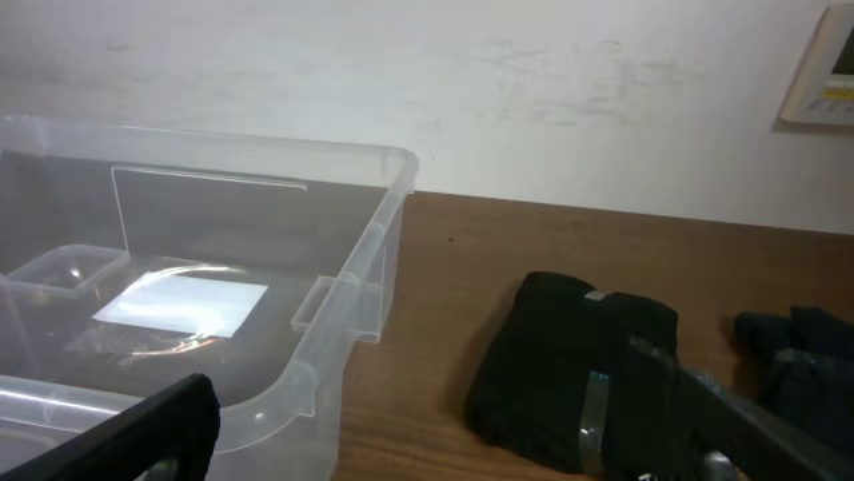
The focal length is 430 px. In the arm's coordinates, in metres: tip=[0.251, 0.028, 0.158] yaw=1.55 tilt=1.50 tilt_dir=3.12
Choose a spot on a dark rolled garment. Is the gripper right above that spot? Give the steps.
Dark rolled garment: pixel (801, 361)
Going straight down, the gripper lands: below the picture
Gap right in the picture ≈ 0.278 m
Gap up in the picture ≈ 0.165 m
Picture right, in the arm's axes = (cos(yaw), sin(yaw)) = (cos(1.55), sin(1.55)) = (0.021, 1.000)
Picture up, in the arm's axes = (-sin(yaw), cos(yaw)) = (-1.000, 0.021)
Move = gap right × picture right + gap up × picture up = 0.278 × (0.021, 1.000) + 0.165 × (-1.000, 0.021) = (-0.159, 0.281) m
New position = tip + move = (0.251, 0.028) + (-0.159, 0.281) = (0.092, 0.309) m
Distance to move = √((-0.159)² + 0.281²) = 0.323 m
Lined up (within 0.02 m)? 0.323 ≥ 0.02, so no
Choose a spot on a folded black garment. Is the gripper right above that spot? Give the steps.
Folded black garment: pixel (567, 361)
Going straight down, the gripper lands: below the picture
Gap right in the picture ≈ 0.097 m
Gap up in the picture ≈ 0.140 m
Picture right, in the arm's axes = (cos(yaw), sin(yaw)) = (cos(1.55), sin(1.55)) = (0.021, 1.000)
Picture up, in the arm's axes = (-sin(yaw), cos(yaw)) = (-1.000, 0.021)
Move = gap right × picture right + gap up × picture up = 0.097 × (0.021, 1.000) + 0.140 × (-1.000, 0.021) = (-0.138, 0.100) m
New position = tip + move = (0.251, 0.028) + (-0.138, 0.100) = (0.113, 0.128) m
Distance to move = √((-0.138)² + 0.100²) = 0.170 m
Lined up (within 0.02 m)? 0.170 ≥ 0.02, so no
